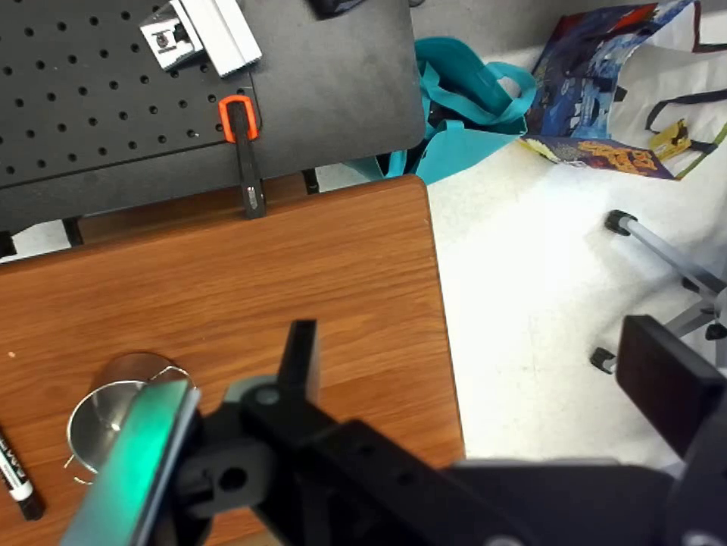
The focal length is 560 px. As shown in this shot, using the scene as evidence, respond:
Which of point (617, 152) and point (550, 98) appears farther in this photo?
point (550, 98)

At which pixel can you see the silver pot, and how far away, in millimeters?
(104,412), 507 millimeters

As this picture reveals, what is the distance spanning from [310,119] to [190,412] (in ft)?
1.483

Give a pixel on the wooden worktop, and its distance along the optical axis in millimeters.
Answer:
(360, 303), 559 millimeters

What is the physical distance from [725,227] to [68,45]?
5.259 feet

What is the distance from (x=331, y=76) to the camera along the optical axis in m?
0.518

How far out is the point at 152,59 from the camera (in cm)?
48.0

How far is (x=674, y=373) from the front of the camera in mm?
128

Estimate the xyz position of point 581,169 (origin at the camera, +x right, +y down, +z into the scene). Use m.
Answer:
(0.543, -0.258, 1.375)

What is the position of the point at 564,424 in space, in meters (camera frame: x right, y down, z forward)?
(0.577, 0.434, 1.582)

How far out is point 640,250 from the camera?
4.819 ft

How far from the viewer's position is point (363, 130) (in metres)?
0.538

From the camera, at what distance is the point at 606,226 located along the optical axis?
1.432 metres

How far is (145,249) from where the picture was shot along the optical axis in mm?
501

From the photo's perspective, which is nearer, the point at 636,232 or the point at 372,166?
the point at 372,166

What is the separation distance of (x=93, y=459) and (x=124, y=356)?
91 millimetres

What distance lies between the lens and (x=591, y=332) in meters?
1.514

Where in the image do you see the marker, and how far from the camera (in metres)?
(5, 464), 0.515 metres

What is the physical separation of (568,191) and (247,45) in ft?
3.647

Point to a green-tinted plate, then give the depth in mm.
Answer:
[133,463], 92 mm

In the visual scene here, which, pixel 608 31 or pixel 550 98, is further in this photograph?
pixel 550 98
